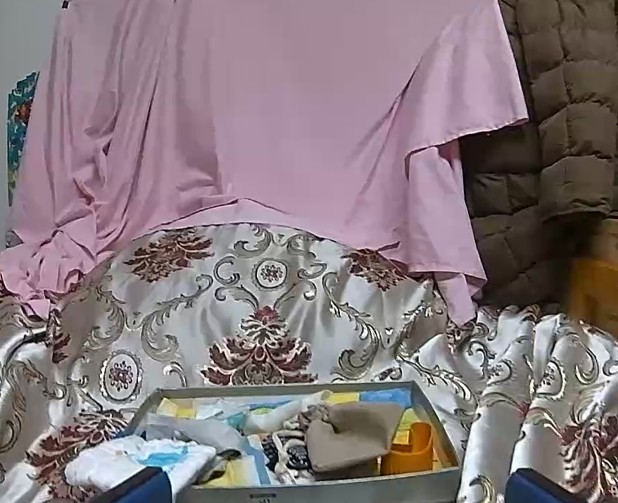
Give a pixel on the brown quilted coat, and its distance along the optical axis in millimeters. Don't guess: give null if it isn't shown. [580, 139], 712 mm
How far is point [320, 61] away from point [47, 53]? 755 mm
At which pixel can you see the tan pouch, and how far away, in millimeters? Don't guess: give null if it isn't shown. [351, 438], 471 mm
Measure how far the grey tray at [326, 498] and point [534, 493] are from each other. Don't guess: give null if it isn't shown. 349 mm
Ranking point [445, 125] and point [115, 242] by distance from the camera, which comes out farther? point [115, 242]
